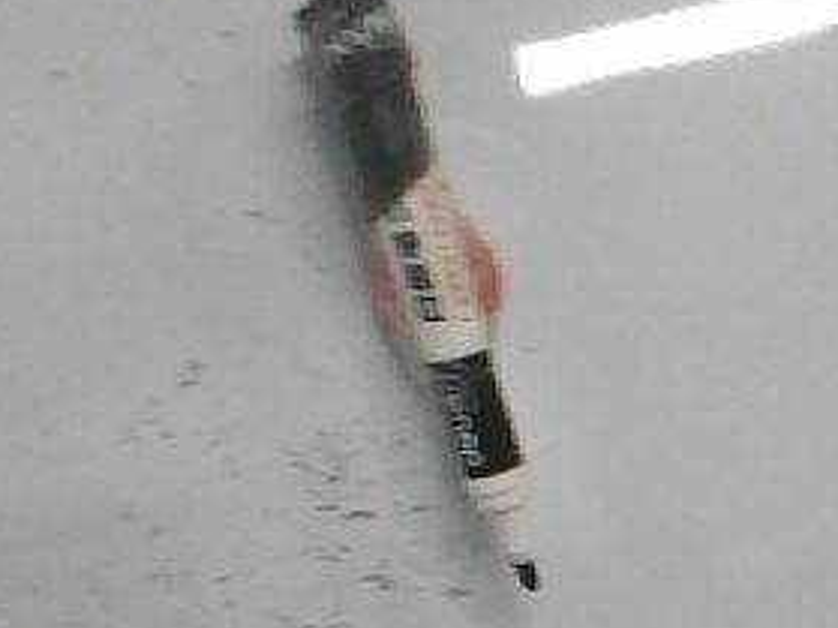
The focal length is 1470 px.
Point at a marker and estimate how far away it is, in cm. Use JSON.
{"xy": [440, 292], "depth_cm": 32.1}
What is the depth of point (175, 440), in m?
0.349
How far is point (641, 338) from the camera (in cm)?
35.4
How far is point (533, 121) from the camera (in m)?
0.339
